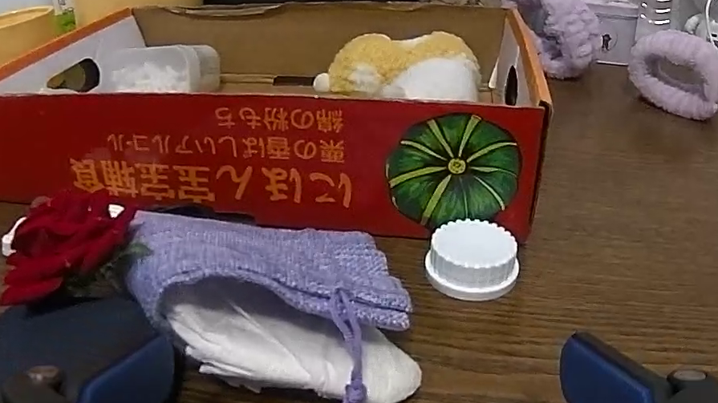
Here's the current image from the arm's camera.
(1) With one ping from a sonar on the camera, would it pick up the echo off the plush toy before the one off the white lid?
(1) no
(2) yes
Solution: (1) no
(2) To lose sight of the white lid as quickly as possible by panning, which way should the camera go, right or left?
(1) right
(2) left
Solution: (2) left
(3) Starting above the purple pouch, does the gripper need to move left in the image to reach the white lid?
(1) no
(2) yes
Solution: (1) no
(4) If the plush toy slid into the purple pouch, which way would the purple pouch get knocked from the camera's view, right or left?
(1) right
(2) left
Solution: (2) left
